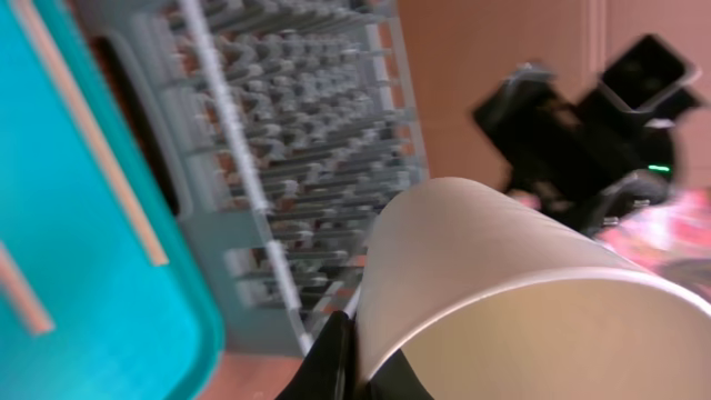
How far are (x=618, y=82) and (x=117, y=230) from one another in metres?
0.393

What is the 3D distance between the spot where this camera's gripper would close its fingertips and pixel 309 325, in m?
0.311

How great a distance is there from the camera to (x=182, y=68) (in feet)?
0.867

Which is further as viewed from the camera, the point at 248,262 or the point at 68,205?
the point at 248,262

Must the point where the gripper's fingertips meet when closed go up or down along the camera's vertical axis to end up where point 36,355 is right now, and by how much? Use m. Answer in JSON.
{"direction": "down", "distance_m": 0.064}

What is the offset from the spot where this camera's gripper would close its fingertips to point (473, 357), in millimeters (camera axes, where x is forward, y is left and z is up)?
(25, -40, -19)

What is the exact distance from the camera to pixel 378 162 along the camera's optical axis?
0.667 m

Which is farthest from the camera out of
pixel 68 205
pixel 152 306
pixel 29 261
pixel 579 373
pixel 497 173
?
pixel 497 173

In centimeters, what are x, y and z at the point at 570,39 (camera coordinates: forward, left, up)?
(73.7, -44.2, 33.4)

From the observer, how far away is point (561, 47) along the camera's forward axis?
0.749 m

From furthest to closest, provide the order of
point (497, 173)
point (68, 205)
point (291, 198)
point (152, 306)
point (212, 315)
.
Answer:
1. point (497, 173)
2. point (291, 198)
3. point (212, 315)
4. point (152, 306)
5. point (68, 205)

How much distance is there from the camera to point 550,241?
0.069m

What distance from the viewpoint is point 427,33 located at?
85.2cm

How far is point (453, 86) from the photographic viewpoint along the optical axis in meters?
0.874

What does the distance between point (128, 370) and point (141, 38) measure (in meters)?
0.251

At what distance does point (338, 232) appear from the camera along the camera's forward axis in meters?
0.530

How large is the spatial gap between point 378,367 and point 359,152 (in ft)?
1.949

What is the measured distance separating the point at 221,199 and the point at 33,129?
128mm

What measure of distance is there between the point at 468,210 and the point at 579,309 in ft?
0.164

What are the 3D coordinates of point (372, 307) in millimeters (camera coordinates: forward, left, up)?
(75, -3, -22)

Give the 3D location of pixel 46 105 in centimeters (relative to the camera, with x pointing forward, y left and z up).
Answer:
(24.4, 21.2, 6.6)

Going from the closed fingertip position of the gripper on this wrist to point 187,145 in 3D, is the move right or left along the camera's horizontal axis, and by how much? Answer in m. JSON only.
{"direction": "left", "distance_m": 0.132}

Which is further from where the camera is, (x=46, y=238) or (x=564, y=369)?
(x=46, y=238)

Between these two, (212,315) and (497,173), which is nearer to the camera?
(212,315)

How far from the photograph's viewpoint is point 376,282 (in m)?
0.084

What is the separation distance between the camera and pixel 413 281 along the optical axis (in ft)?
0.238

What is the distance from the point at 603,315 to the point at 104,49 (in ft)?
1.123
